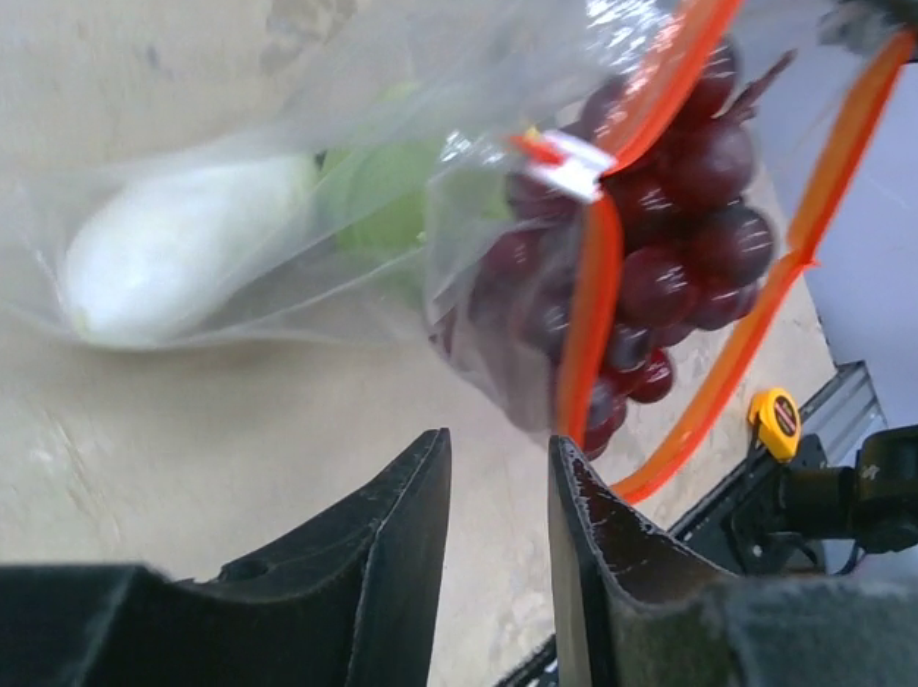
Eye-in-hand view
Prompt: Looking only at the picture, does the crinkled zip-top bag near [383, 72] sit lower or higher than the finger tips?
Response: The crinkled zip-top bag near [383, 72] is higher in the picture.

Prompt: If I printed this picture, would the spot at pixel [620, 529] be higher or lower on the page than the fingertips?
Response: The spot at pixel [620, 529] is lower in the picture.

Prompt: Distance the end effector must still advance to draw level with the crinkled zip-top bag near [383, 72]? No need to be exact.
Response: Around 31 centimetres to go.

